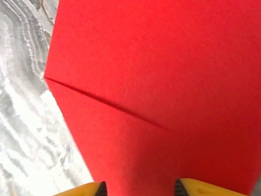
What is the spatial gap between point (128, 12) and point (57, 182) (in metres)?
0.09

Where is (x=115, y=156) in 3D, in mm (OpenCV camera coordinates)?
(-6, 25, 108)

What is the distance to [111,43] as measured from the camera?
0.10 m

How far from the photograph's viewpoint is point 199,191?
7.8 centimetres

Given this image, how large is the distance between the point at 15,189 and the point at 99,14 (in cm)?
9.9

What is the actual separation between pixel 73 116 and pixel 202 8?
0.226 ft

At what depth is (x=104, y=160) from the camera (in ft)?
0.36

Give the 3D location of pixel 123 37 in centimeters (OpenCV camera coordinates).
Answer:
(-0.3, -2.3, 9.6)

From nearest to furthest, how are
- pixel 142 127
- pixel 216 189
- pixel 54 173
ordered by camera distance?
pixel 216 189 → pixel 142 127 → pixel 54 173

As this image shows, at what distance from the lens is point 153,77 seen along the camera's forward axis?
95 mm

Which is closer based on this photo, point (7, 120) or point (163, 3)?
point (163, 3)

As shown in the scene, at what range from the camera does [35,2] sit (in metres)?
0.11

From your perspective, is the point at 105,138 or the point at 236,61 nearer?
the point at 236,61

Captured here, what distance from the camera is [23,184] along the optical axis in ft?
0.42

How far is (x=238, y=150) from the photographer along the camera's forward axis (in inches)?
3.53

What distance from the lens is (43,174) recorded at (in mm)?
123

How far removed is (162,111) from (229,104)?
2.4 centimetres

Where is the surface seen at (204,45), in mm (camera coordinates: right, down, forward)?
(26, -18, 87)

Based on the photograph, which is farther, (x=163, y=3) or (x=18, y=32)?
(x=18, y=32)

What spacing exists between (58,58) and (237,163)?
0.08 m

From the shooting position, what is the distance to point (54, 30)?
0.11m

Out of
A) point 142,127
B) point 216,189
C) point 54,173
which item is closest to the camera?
point 216,189

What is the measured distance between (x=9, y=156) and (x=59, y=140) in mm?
32
